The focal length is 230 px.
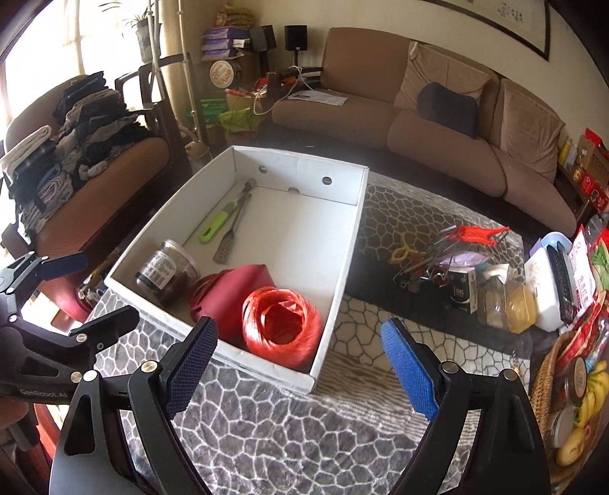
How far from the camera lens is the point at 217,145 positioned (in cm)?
151.0

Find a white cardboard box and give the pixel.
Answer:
(341, 262)

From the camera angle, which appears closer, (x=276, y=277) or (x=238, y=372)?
(x=238, y=372)

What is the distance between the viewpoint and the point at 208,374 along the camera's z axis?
28.5 cm

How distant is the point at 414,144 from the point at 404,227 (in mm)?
657

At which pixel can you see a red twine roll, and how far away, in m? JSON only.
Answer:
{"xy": [283, 324], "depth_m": 0.267}

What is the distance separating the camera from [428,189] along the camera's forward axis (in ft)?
3.160

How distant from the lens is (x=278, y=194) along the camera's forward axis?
1.733 feet

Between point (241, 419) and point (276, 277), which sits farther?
point (276, 277)

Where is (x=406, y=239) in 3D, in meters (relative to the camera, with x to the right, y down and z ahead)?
(0.223, -0.028, 0.452)

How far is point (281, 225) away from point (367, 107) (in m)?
1.007

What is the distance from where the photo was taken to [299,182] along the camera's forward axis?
507 millimetres

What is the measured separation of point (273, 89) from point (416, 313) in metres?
1.230

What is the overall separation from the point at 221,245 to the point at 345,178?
0.279 meters

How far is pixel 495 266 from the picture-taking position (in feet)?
1.010

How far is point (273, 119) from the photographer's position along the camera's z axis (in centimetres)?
111.0

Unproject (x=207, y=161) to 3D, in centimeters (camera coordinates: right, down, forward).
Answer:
(-53.2, -52.5, 120.6)

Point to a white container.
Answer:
(548, 289)

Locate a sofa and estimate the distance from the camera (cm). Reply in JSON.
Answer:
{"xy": [418, 117], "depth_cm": 98.8}

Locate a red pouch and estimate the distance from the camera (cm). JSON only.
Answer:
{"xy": [231, 292], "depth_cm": 29.0}

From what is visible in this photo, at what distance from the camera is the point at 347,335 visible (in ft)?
1.080

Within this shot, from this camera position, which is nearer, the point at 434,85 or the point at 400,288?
the point at 400,288

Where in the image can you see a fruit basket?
(571,399)
